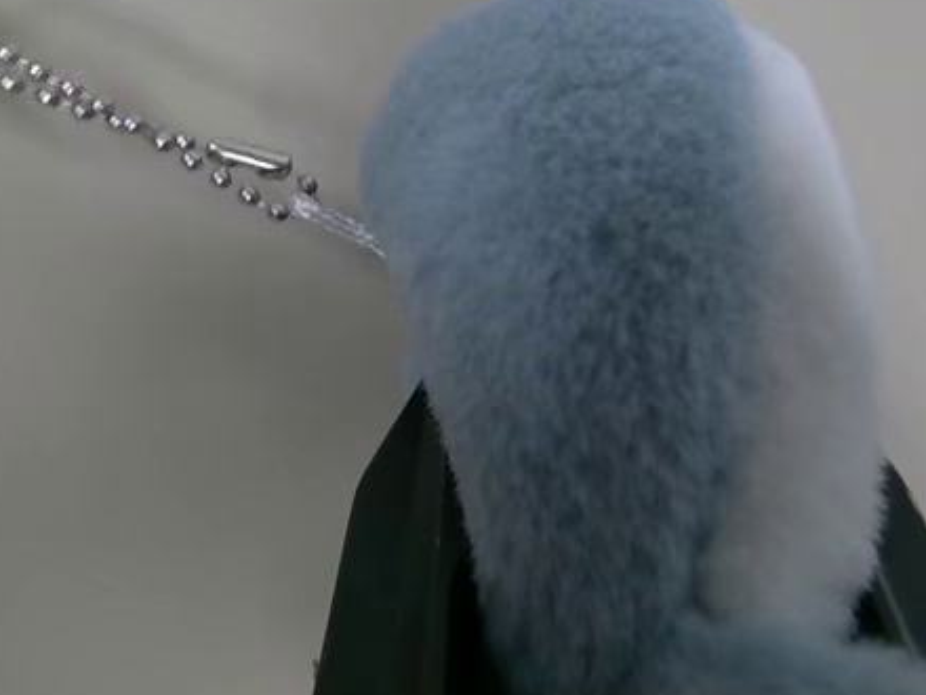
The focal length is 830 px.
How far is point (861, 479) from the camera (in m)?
0.06
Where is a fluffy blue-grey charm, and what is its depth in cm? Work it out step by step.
Location: (630, 325)
Edge pixels: (449, 452), (874, 329)
Span in pixels = sqrt((874 - 449)**2 + (452 - 329)**2) = 442 px
Real span ~ 3.4 cm
Depth = focal length * real span / span in pixels = 830 * 3.4 / 442 = 6.4 cm
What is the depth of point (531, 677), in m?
0.06
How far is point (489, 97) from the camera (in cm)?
6.9
